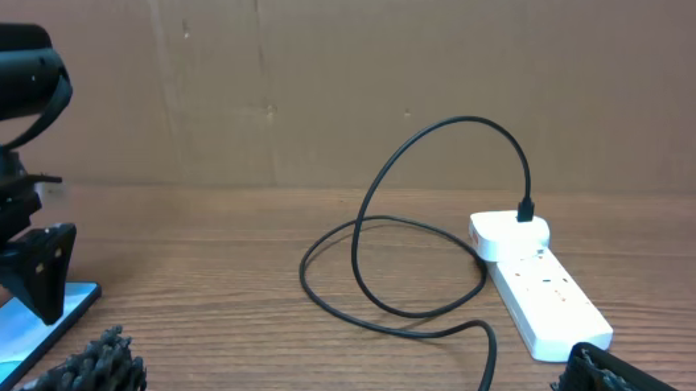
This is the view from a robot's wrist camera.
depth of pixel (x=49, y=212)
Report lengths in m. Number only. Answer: 0.600
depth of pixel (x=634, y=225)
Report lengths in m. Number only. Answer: 0.517
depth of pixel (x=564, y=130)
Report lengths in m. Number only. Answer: 0.582
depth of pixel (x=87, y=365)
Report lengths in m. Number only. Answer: 0.077
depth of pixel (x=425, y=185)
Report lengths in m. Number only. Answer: 0.636
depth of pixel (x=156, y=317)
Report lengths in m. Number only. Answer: 0.390
